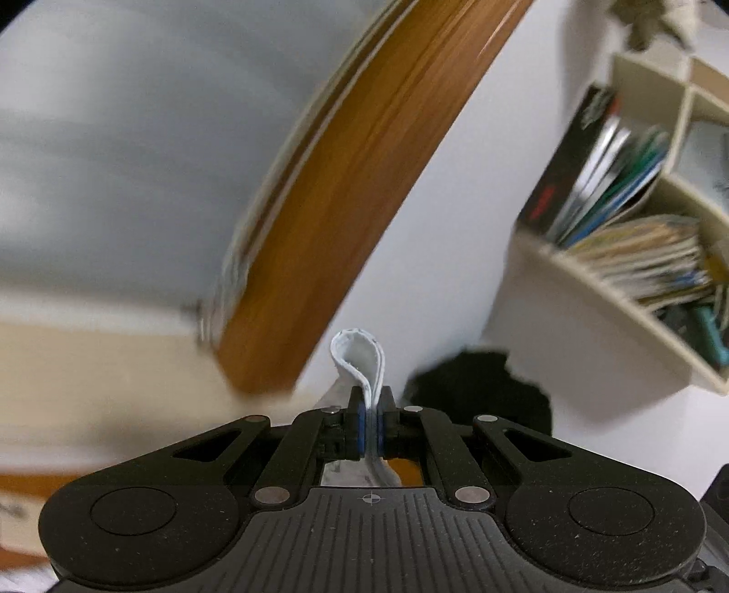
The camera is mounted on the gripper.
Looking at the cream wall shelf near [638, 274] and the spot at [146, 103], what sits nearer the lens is the spot at [146, 103].
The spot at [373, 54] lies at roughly 10.4 inches from the camera.
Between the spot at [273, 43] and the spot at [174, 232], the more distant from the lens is the spot at [174, 232].
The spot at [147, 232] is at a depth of 9.7 inches.
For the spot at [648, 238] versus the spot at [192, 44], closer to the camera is the spot at [192, 44].
